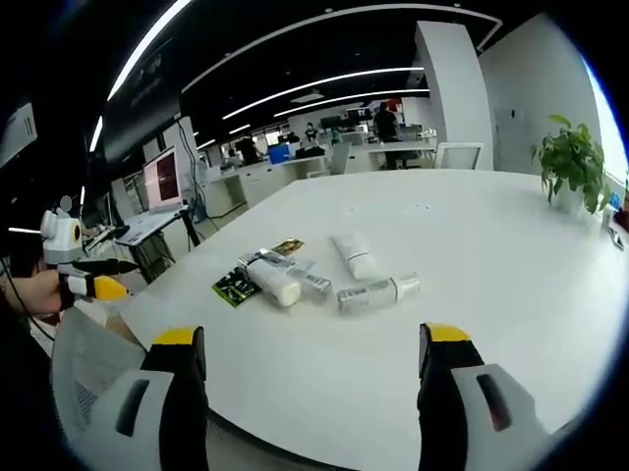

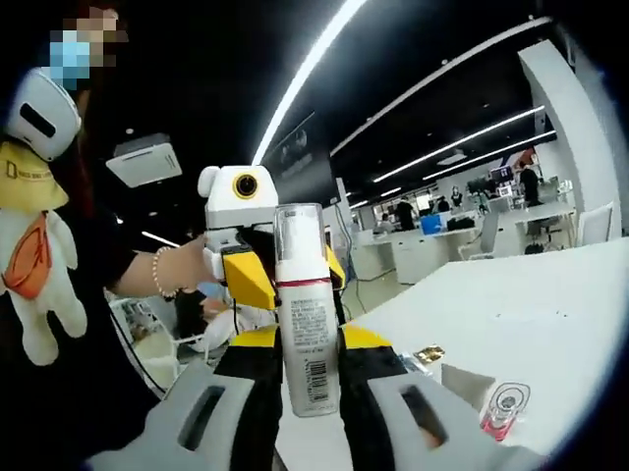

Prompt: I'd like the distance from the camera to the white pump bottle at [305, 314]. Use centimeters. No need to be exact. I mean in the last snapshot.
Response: ~10 centimeters.

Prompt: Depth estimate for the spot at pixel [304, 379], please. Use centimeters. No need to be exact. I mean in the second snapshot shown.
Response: ~9 centimeters.

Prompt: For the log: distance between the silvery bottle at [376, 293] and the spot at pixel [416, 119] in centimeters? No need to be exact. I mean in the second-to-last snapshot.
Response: ~633 centimeters.

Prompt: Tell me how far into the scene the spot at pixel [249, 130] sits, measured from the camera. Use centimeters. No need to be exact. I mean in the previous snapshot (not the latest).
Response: ~509 centimeters.

